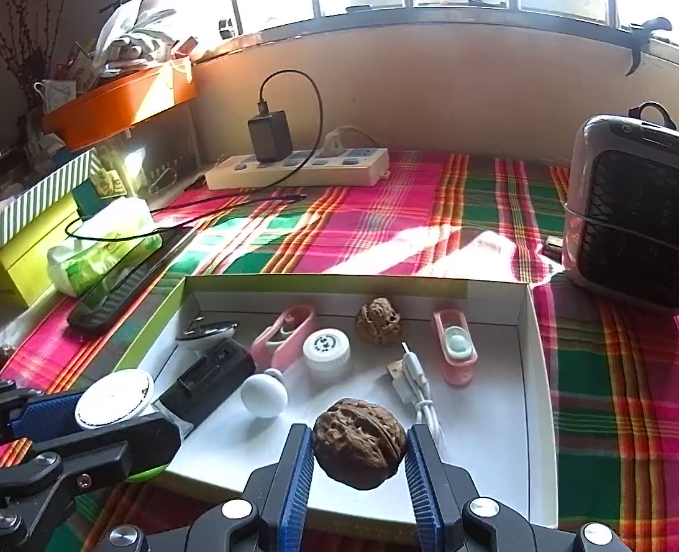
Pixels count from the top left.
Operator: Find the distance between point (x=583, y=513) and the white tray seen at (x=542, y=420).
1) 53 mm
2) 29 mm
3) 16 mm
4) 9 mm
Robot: 1
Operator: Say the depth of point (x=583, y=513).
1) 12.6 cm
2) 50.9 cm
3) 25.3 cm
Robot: 1
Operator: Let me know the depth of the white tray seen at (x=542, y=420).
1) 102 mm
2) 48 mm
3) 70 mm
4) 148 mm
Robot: 4
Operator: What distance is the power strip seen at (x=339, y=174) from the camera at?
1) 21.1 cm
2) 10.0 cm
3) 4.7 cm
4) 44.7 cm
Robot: 4
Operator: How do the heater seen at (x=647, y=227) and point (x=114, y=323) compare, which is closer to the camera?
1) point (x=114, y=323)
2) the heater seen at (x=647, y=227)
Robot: 2
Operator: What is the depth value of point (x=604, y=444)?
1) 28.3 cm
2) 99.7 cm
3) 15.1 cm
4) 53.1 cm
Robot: 3
